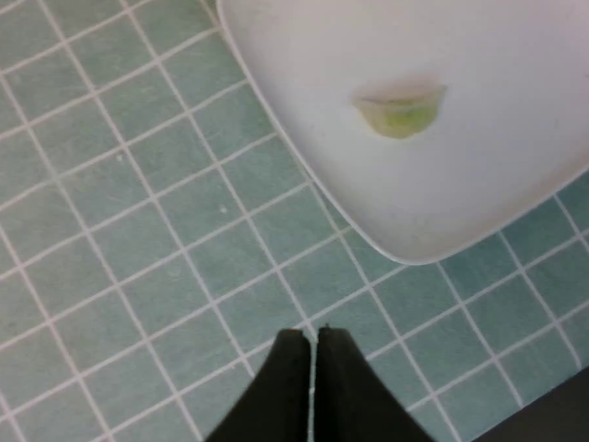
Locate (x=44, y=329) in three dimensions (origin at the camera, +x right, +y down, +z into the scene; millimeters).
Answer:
(-156, 68, 370)

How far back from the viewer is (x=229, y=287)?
0.378m

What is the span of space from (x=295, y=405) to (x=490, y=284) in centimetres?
32.8

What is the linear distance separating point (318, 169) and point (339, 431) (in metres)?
0.302

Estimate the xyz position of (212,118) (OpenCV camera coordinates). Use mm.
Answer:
(-54, -68, 393)

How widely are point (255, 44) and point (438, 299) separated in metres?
0.206

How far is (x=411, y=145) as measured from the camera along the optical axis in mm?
389

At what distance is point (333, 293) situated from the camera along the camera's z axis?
380 millimetres

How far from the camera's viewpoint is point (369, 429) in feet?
0.255

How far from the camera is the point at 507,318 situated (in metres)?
0.384

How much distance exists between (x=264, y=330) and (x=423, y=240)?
0.116 m

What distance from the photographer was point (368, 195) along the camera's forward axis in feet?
1.246

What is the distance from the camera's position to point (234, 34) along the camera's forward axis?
0.377 metres

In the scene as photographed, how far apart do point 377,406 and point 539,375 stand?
0.338 meters

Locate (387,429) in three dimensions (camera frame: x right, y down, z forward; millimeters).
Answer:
(12, 28, 78)

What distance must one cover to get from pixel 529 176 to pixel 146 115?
0.847 ft

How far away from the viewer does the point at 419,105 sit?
38.7 centimetres

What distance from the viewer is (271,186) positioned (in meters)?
0.389
